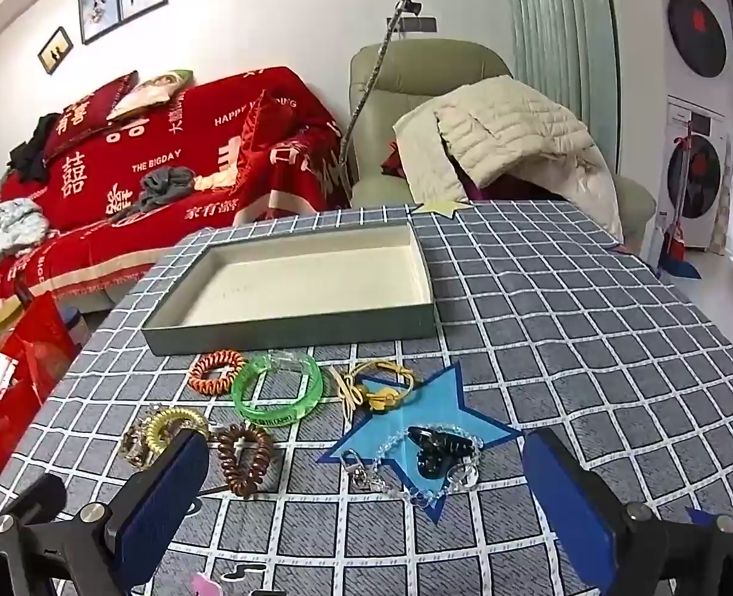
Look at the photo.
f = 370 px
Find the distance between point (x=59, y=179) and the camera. Depth: 1606 millimetres.
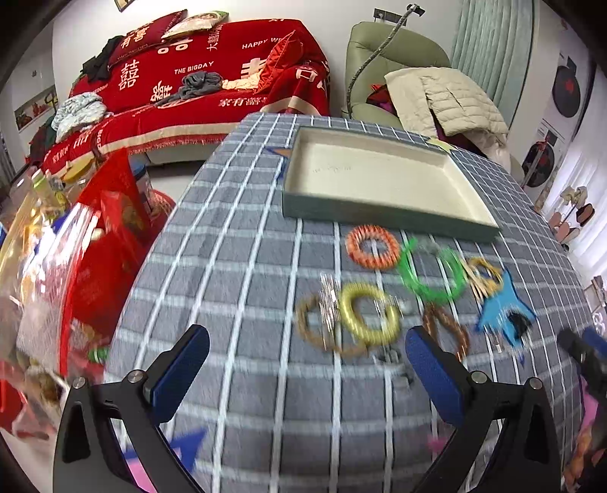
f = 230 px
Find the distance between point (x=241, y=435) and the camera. Depth: 120 millimetres.
